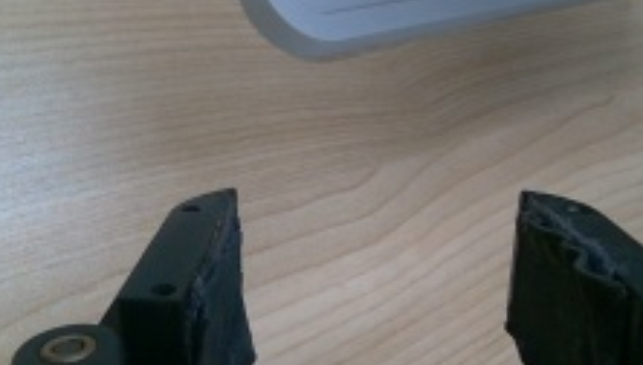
[INFO] pixel (308, 299) depth from viewpoint: 181 mm
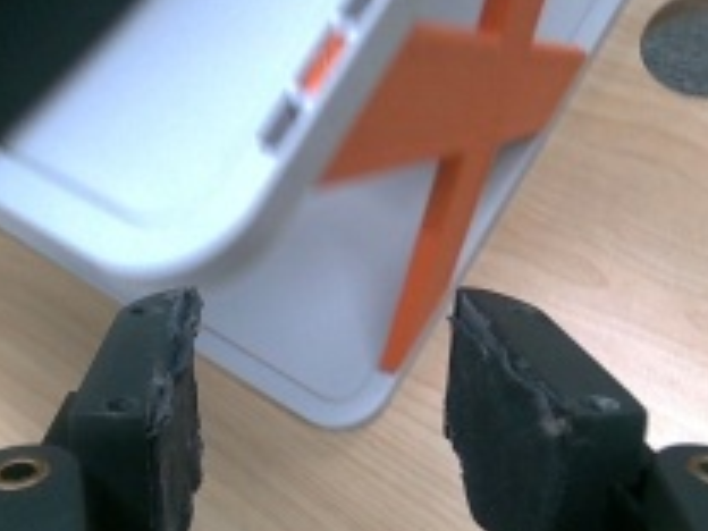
[INFO] pixel (73, 308) depth from viewpoint: 322 mm
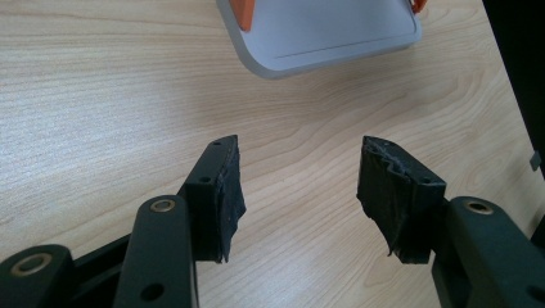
[INFO] pixel (235, 125) depth from viewpoint: 176 mm
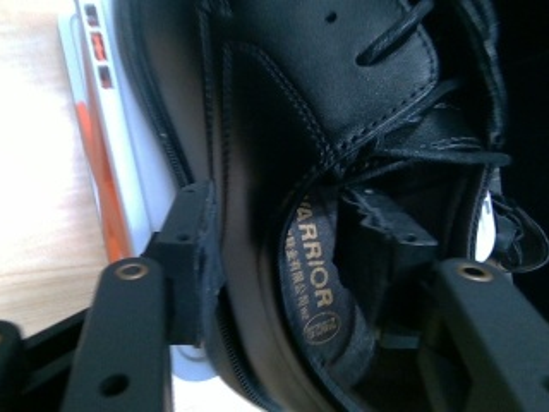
[INFO] pixel (328, 145) depth from viewpoint: 111 mm
